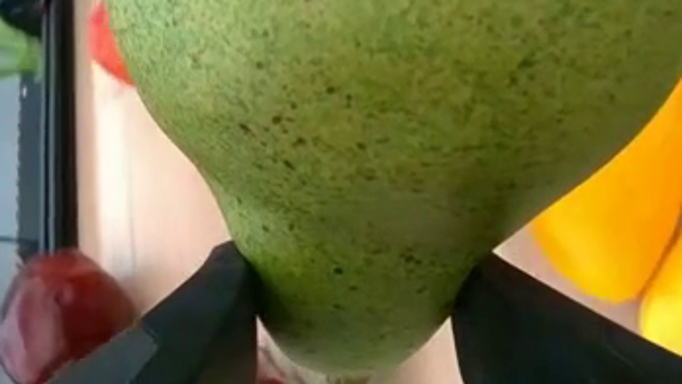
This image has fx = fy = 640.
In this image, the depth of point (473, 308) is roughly 94 millimeters.
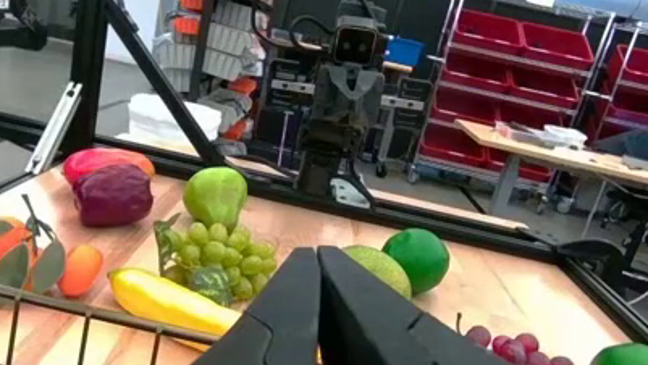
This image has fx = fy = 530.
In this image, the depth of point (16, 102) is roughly 4021 millimeters.
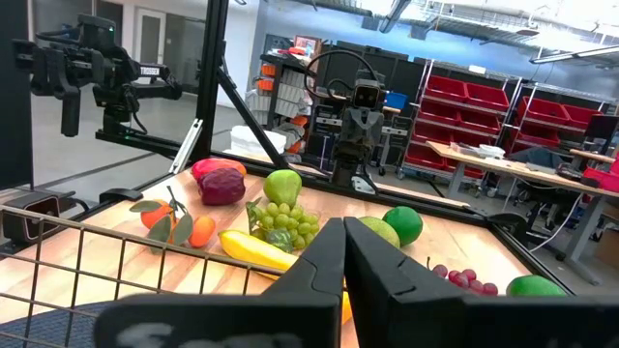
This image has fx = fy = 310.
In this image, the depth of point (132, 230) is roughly 435 millimeters.
